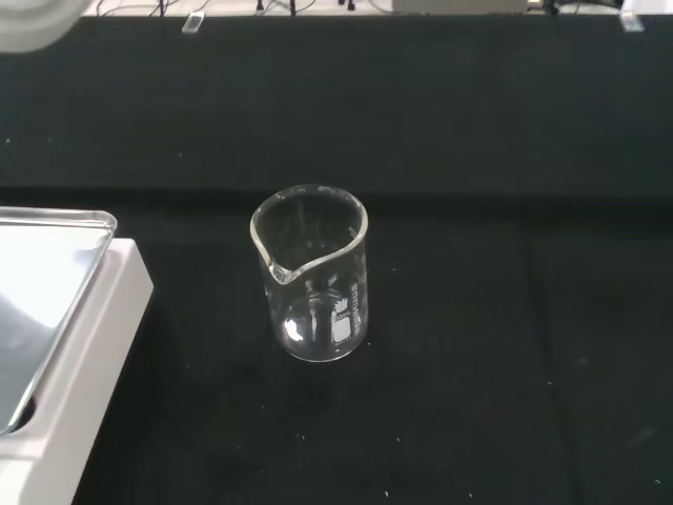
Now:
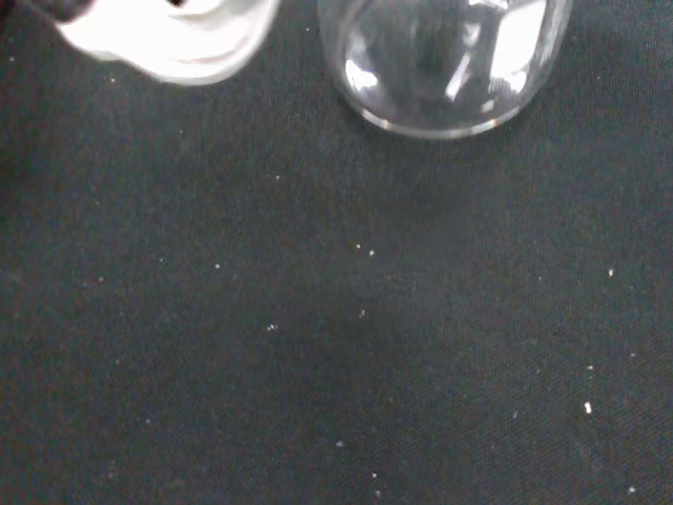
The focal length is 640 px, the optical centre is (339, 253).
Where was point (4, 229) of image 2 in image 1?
[143, 436]
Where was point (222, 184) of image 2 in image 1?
[237, 411]
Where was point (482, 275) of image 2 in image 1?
[346, 443]
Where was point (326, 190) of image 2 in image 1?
[281, 411]
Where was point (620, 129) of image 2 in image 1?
[403, 378]
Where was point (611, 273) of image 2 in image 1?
[396, 439]
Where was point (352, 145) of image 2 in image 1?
[292, 390]
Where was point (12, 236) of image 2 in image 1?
[147, 439]
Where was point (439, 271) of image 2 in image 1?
[328, 443]
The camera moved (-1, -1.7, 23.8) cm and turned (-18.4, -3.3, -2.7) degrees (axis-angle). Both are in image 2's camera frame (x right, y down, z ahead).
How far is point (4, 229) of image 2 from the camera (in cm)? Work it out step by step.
Same point in image 1: (143, 436)
Lens distortion: small
Without the rotation = (143, 436) rotated by (18.4, 3.3, 2.7) degrees = (186, 217)
Parallax in x = 186 - 4 = 182 px
Pixels from centre = 186 - 339 = -153 px
Depth = (focal length * move right - pixels from centre * move ahead) / parallax = (640 * (-1) - (-153) * 23.8) / 182 = (-640 - (-3641.4)) / 182 = 3001.4 / 182 = 16.5 cm
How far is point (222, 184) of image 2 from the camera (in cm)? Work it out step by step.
Same point in image 1: (237, 411)
Lens distortion: small
Without the rotation = (237, 411) rotated by (18.4, 3.3, 2.7) degrees = (275, 198)
Parallax in x = 275 - 222 = 53 px
Pixels from centre = 275 - 339 = -64 px
Depth = (focal length * move right - pixels from centre * move ahead) / parallax = (640 * (-1) - (-64) * 23.8) / 53 = (-640 - (-1523.2)) / 53 = 883.2 / 53 = 16.7 cm
